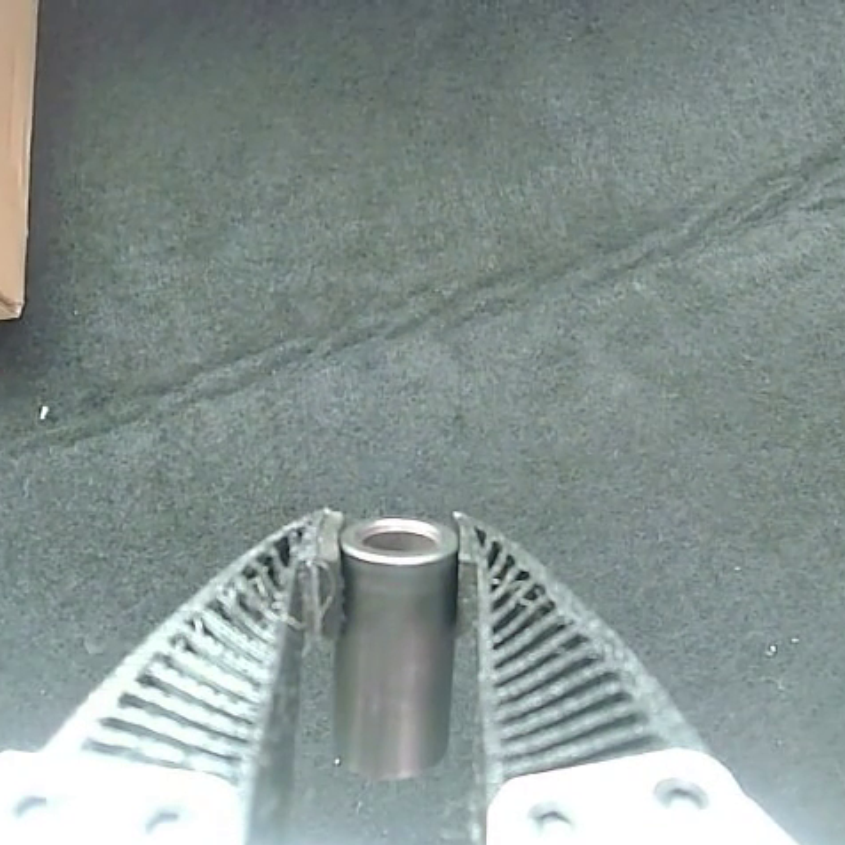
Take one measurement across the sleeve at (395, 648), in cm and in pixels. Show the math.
True size ≈ 4.0 cm
Edges: (387, 779), (403, 518)
Size in the image = √((403 - 387)² + (779 - 518)²) = 261 px
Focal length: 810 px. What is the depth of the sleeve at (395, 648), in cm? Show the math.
Depth = focal length · true size / size in the image = 810 · 4.0 / 261 = 12.4 cm
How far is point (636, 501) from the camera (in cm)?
20.3
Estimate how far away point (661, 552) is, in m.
0.199
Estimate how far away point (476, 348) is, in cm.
22.1
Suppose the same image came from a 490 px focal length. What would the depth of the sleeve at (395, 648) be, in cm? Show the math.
Depth = focal length · true size / size in the image = 490 · 4.0 / 261 = 7.5 cm
